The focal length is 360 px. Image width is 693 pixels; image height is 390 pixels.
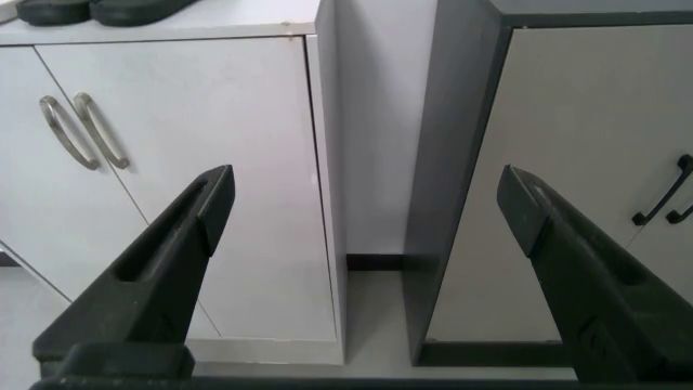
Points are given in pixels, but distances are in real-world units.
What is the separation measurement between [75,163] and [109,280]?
0.52 metres

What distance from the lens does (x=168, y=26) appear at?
1.144 feet

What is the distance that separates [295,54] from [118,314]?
0.34 metres

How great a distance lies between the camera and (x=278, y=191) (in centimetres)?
50.7

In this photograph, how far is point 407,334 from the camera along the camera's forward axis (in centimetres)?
89.2

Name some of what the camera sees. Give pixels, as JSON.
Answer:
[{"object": "dark cabinet", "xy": [466, 163]}]

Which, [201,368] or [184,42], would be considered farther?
[201,368]

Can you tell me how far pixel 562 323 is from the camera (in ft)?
0.30

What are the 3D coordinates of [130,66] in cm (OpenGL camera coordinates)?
(-23.0, 13.5, -37.7)

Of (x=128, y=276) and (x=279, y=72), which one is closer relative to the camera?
(x=128, y=276)

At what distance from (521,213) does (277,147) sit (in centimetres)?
37.5

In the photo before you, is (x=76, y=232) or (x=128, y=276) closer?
(x=128, y=276)

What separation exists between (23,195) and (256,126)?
0.40 m

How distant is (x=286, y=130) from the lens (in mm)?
434

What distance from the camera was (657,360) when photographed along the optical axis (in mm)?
63

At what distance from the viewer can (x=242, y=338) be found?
2.872ft

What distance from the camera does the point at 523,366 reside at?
876mm

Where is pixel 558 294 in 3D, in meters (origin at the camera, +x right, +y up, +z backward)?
(0.056, -0.027, -0.094)
